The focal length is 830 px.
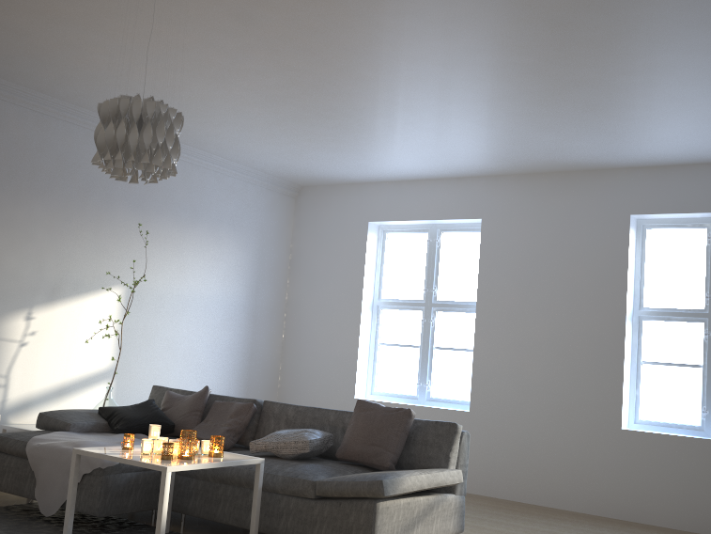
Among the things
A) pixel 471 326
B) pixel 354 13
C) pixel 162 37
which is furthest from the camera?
pixel 471 326

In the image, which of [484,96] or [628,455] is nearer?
[484,96]

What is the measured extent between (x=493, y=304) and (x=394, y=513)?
130 inches

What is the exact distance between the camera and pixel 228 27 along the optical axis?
4.49 m

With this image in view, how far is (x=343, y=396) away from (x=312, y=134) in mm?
2730

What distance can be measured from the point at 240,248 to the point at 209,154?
1.00 m

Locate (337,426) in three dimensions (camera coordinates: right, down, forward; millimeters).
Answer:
(-114, 1010, 5298)

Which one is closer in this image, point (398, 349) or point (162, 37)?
point (162, 37)

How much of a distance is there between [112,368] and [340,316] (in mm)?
2368

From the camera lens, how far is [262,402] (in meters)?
5.74

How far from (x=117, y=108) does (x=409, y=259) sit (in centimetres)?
502

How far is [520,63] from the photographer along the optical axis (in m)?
4.68

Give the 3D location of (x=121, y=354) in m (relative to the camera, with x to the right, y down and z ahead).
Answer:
(-1.90, 0.71, 6.77)

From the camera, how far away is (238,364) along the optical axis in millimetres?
7962

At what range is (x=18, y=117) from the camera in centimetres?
595

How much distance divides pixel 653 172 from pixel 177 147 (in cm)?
454

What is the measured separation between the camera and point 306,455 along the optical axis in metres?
5.02

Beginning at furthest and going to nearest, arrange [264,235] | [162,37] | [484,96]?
[264,235], [484,96], [162,37]

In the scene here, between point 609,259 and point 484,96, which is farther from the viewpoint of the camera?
point 609,259

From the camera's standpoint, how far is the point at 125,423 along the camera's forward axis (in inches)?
215

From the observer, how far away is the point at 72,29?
185 inches

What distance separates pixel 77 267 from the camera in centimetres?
639

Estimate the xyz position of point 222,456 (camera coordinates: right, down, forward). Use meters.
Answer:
(-0.70, 0.99, 4.35)
